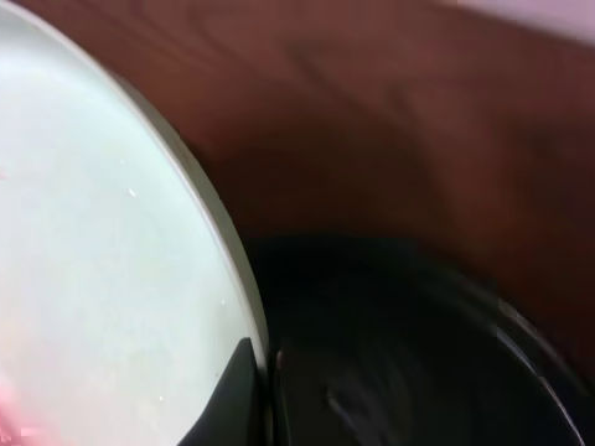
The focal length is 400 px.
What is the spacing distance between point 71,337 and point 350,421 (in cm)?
20.4

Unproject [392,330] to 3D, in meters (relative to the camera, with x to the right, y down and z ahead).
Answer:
(0.062, 0.071, 0.274)

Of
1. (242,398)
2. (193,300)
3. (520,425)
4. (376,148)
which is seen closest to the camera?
(242,398)

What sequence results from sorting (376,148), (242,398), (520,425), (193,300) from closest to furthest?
1. (242,398)
2. (193,300)
3. (520,425)
4. (376,148)

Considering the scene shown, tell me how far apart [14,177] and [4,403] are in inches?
2.85

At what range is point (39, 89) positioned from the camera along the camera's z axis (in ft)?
0.30

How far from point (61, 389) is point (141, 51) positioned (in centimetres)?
32.9

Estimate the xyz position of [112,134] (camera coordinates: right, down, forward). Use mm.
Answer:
(-44, -21, 91)

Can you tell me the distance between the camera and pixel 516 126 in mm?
319

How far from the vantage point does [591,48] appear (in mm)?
335

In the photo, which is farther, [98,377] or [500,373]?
[500,373]

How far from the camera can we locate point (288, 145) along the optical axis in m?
0.32

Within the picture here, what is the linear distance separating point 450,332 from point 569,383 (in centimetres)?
6.8

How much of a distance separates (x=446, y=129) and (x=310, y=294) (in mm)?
165

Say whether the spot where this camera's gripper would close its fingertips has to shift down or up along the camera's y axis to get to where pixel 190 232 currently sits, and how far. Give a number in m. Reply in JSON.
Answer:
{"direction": "up", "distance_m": 0.032}

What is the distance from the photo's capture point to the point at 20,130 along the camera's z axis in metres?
0.10

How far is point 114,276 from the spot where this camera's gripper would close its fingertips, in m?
0.04

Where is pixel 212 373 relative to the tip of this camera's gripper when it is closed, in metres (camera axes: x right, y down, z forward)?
(-0.011, 0.003, 0.005)

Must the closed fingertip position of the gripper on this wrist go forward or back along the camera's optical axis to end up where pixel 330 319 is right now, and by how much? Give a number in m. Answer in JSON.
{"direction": "forward", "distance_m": 0.183}

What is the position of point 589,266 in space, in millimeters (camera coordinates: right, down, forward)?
(193, 29, 288)

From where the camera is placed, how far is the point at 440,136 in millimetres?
319

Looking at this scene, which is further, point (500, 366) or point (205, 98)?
point (205, 98)

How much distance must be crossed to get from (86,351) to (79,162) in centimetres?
5.2

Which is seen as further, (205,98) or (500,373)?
(205,98)

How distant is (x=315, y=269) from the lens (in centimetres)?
28.6

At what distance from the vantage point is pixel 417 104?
32.8 centimetres

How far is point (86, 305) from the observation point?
0.337ft
